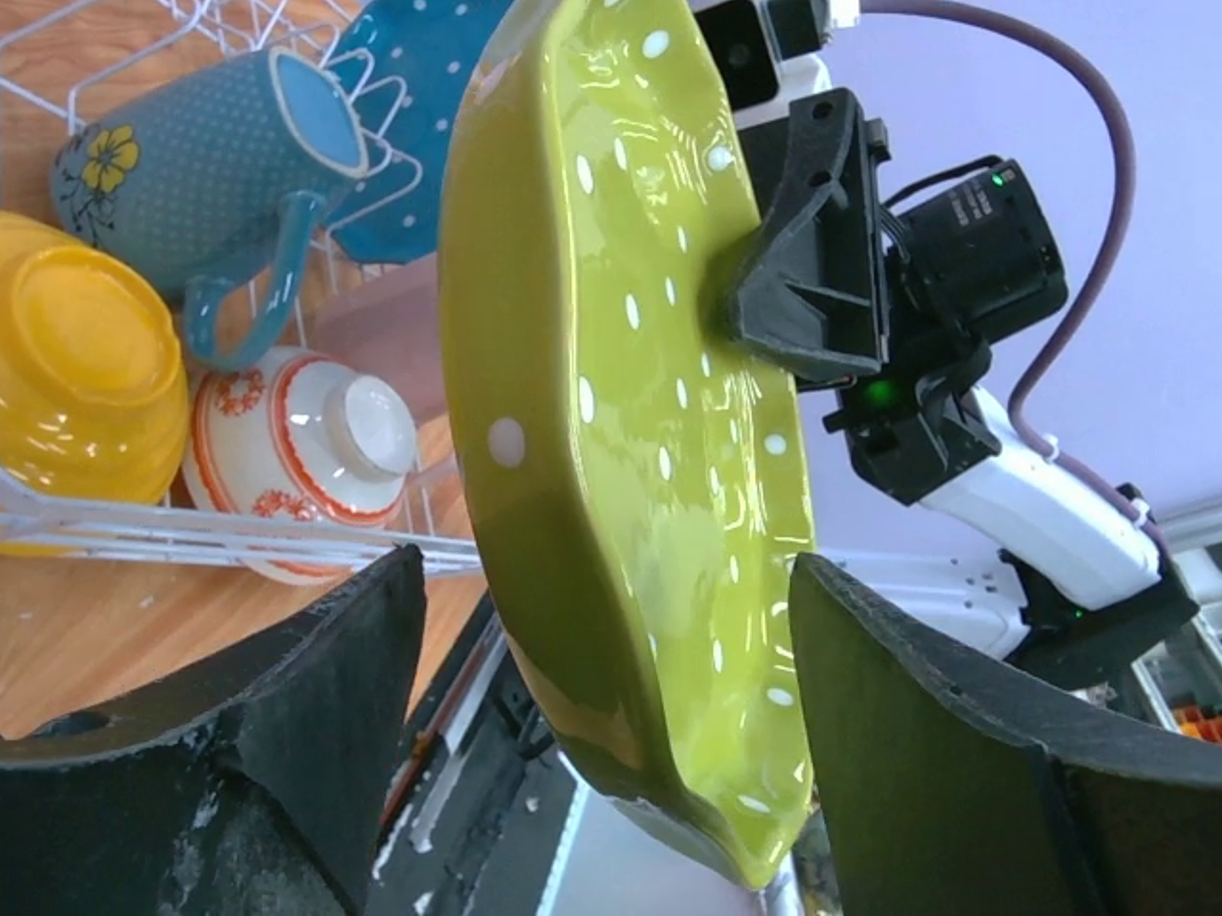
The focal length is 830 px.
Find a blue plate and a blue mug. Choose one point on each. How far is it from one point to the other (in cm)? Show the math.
Blue plate: at (410, 50), depth ≈ 50.5 cm
Blue mug: at (201, 180), depth ≈ 30.7 cm
Offset across the image ≈ 15.1 cm
Depth offset = 50.5 - 30.7 = 19.8 cm
Distance = sqrt(offset across the image^2 + depth offset^2) = sqrt(15.1^2 + 19.8^2) = 24.9 cm
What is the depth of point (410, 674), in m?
0.132
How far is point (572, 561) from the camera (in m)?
0.112
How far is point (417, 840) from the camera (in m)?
0.420
